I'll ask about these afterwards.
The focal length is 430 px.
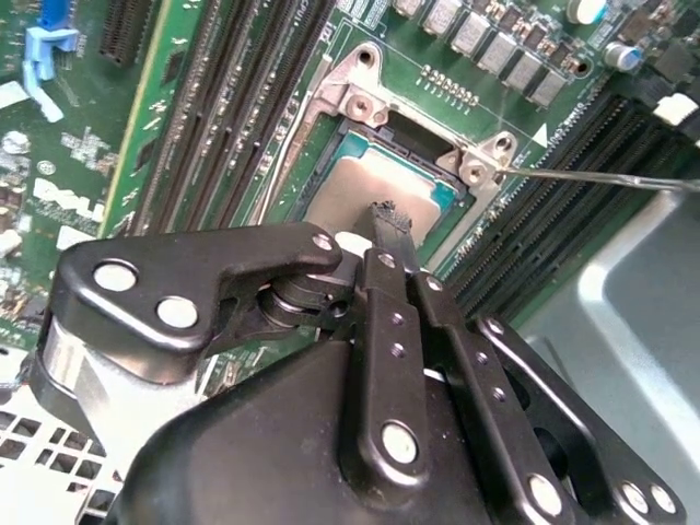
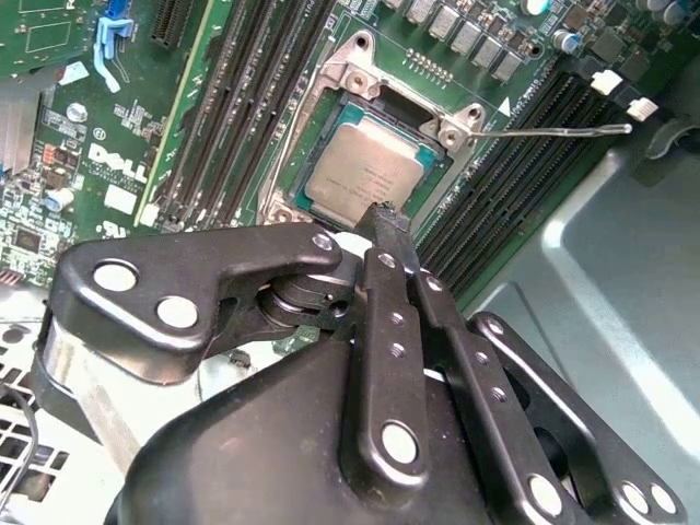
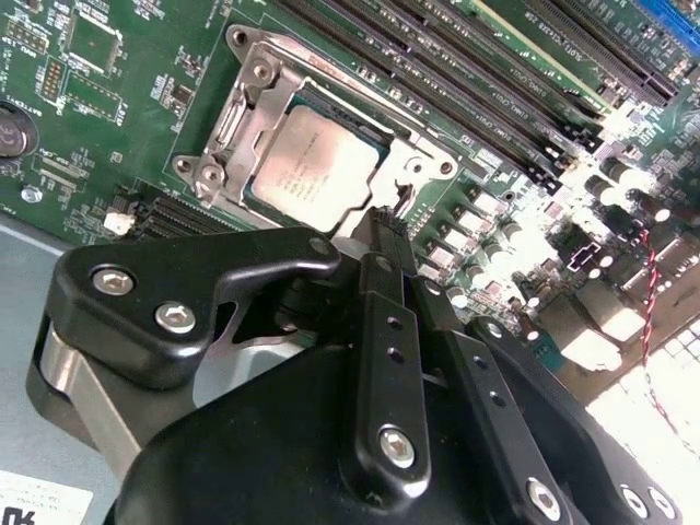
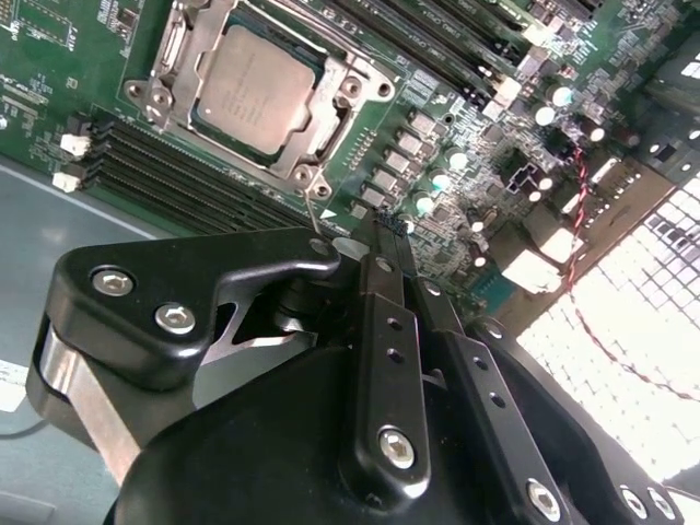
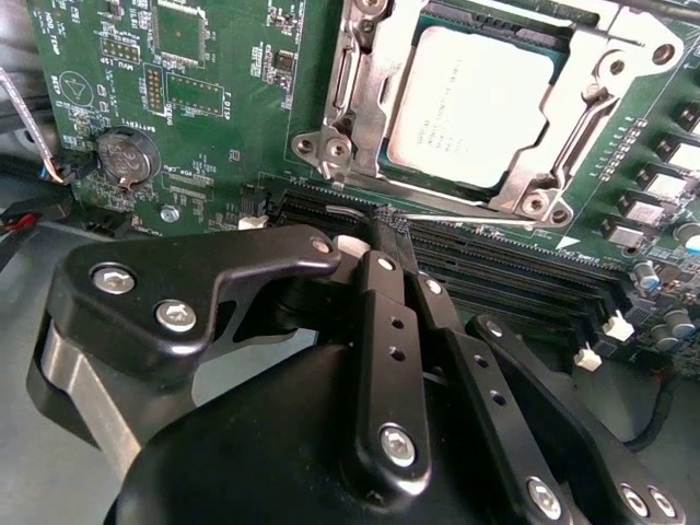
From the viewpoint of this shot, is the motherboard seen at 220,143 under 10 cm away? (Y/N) N
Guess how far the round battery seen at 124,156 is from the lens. about 16.1 cm
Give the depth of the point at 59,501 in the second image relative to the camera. about 21.8 cm
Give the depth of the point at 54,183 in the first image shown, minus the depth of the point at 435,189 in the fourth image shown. -5.3 cm
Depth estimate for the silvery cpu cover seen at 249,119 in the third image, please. about 16.4 cm
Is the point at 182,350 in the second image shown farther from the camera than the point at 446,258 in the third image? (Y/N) N
